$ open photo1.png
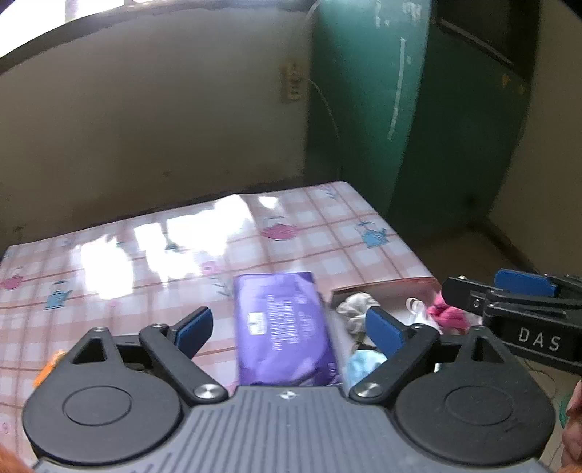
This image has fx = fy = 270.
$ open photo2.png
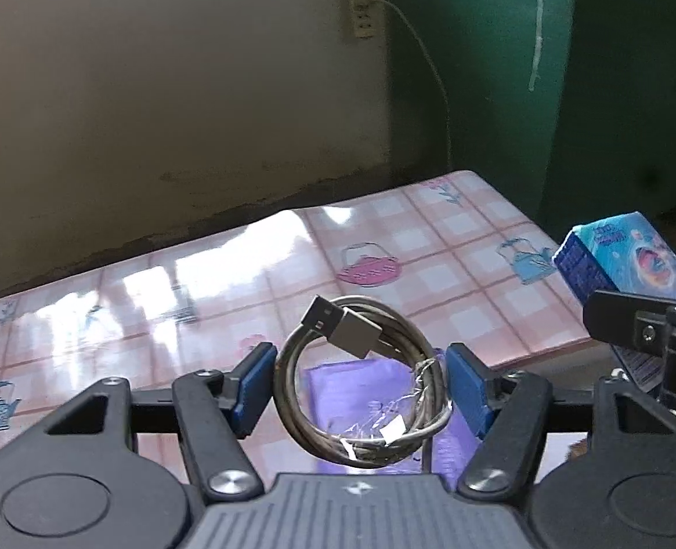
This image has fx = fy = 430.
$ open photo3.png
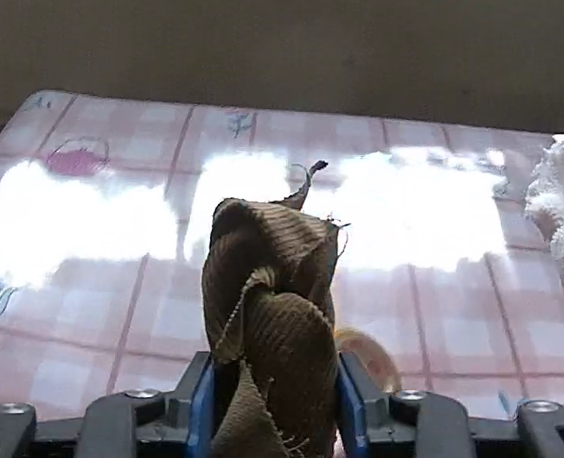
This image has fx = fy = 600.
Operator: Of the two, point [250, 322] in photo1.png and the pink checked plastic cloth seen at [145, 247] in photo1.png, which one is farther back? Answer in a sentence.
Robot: The pink checked plastic cloth seen at [145, 247] in photo1.png is the farther one.
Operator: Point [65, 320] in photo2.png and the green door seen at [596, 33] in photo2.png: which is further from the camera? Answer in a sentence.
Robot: The green door seen at [596, 33] in photo2.png is the farther one.
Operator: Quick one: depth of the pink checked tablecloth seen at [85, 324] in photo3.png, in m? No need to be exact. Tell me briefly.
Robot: 0.38 metres.
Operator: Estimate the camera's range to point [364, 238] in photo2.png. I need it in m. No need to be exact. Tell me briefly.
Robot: Close to 0.48 metres.
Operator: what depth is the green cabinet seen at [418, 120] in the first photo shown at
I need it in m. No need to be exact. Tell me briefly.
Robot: Looks like 0.59 metres.
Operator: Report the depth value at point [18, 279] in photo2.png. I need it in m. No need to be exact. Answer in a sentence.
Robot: The depth is 0.97 metres.
